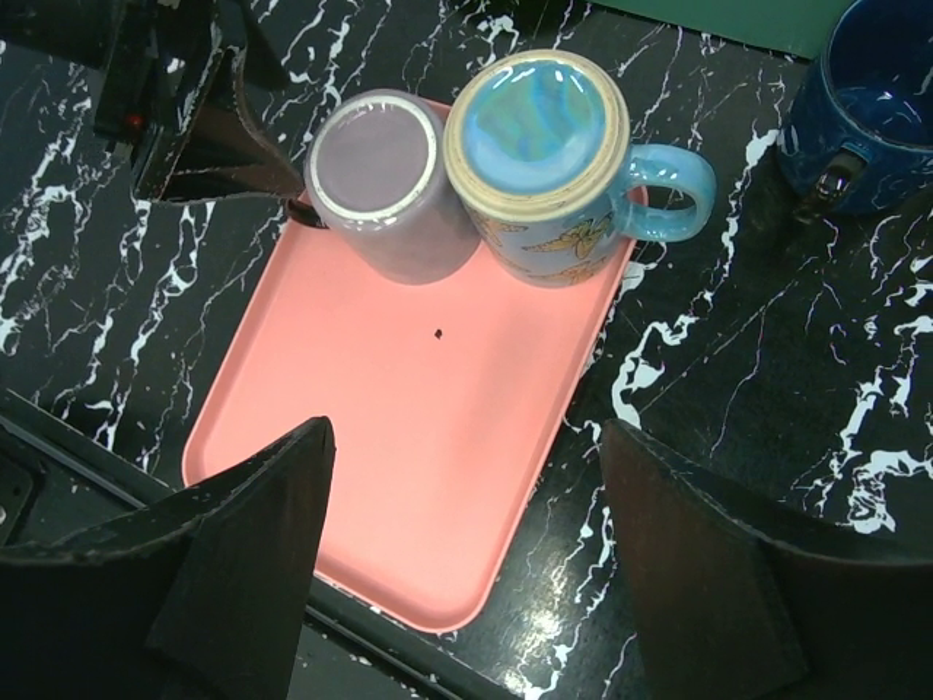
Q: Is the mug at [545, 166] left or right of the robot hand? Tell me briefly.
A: Right.
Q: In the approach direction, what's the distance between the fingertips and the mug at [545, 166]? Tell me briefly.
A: 13.7 centimeters more.
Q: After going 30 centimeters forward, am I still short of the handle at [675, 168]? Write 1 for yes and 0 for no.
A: 0
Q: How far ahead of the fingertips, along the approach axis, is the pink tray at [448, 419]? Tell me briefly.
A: 11.7 centimeters along the approach axis.
